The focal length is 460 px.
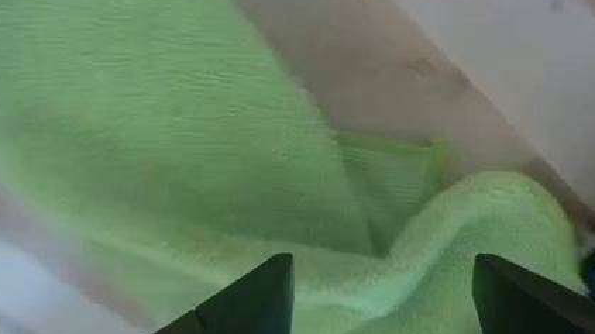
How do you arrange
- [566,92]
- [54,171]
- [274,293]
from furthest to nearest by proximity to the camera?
1. [54,171]
2. [566,92]
3. [274,293]

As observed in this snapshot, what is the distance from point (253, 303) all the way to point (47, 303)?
7.12 inches

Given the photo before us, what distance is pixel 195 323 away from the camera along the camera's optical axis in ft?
0.229

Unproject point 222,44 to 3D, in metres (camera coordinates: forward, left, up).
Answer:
(0.161, 0.025, 0.041)

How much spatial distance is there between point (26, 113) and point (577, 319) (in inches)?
7.36

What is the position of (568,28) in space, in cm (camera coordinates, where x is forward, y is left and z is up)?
(14.7, -9.1, 4.7)

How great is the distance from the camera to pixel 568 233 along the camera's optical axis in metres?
0.163

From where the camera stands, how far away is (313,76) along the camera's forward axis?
165mm

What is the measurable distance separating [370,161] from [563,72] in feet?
0.243

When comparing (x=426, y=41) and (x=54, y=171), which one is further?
(x=54, y=171)

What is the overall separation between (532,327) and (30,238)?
0.664 feet

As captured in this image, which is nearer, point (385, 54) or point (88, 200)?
point (385, 54)

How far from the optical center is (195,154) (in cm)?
17.5

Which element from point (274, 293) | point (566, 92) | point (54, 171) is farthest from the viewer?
point (54, 171)

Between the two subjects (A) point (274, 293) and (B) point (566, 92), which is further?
(B) point (566, 92)

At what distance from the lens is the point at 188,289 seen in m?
0.197

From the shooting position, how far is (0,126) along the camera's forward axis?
182 millimetres

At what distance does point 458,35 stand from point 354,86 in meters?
0.039

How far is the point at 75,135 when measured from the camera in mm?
179

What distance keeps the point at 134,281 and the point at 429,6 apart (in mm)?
162

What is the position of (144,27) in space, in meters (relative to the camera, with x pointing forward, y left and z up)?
(0.162, 0.051, 0.047)

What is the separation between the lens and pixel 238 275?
0.567 ft

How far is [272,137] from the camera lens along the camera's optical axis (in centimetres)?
16.9
